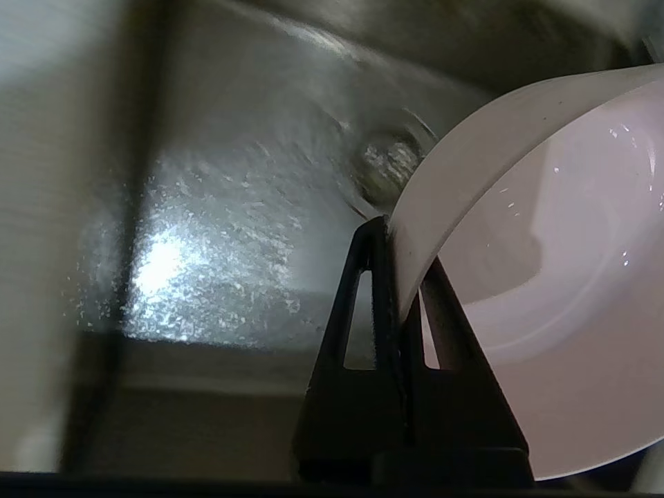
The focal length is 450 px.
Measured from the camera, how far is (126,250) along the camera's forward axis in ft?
1.392

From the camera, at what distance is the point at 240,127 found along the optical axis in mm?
426

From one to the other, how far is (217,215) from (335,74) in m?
0.179

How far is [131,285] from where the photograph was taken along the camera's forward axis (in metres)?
0.435

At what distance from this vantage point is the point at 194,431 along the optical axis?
1.358 ft

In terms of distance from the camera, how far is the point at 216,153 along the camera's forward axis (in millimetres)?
426

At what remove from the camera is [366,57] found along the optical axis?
1.455ft

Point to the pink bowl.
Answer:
(591, 277)

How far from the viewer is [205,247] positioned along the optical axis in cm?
44.6

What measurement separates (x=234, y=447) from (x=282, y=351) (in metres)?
0.117

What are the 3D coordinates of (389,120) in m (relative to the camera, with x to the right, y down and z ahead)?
(0.060, -0.134, 0.469)

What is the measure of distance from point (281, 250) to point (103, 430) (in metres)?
0.228

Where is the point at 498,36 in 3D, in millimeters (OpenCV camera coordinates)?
(176, -224, 471)

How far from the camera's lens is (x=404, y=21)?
443 mm

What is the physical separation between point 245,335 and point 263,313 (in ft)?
0.100
